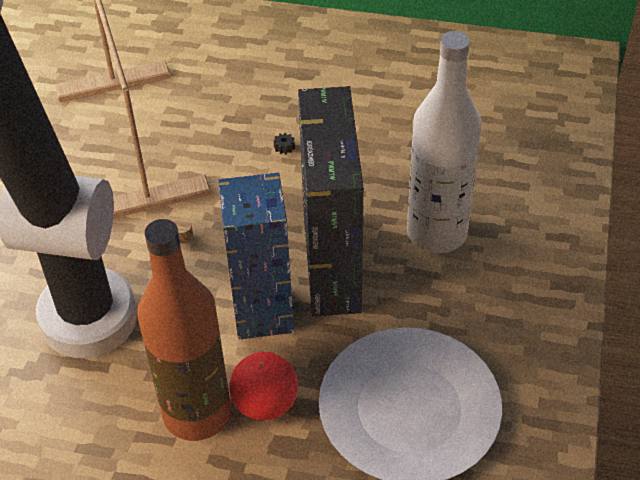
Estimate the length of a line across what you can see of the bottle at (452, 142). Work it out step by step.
Physical size ≈ 7.3 cm
Endpoints: (413, 138), (478, 145)
Size in the image = √((478 − 413)² + (145 − 138)²) = 65 px
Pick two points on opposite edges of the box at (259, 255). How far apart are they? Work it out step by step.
Physical size ≈ 6.4 cm
Endpoints: (227, 259), (288, 252)
Size in the image = √((288 − 227)² + (259 − 252)²) = 61 px
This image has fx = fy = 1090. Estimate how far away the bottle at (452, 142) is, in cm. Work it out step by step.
Distance from the camera = focal length × physical size / size in the image = 1090 × 7.3 / 65 = 122.4 cm
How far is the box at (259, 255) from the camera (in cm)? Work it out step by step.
Distance from the camera = focal length × physical size / size in the image = 1090 × 6.4 / 61 = 114.4 cm
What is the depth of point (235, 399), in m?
1.16
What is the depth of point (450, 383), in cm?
121.5
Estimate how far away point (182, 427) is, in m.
1.16
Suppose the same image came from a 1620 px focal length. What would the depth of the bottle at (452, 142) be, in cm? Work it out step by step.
Distance from the camera = focal length × physical size / size in the image = 1620 × 7.3 / 65 = 181.9 cm
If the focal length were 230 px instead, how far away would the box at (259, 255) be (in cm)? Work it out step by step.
Distance from the camera = focal length × physical size / size in the image = 230 × 6.4 / 61 = 24.1 cm
